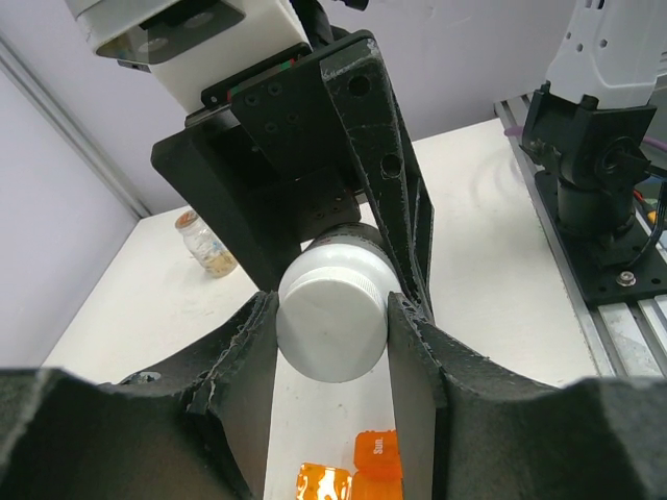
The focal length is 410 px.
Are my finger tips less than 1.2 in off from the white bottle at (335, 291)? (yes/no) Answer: yes
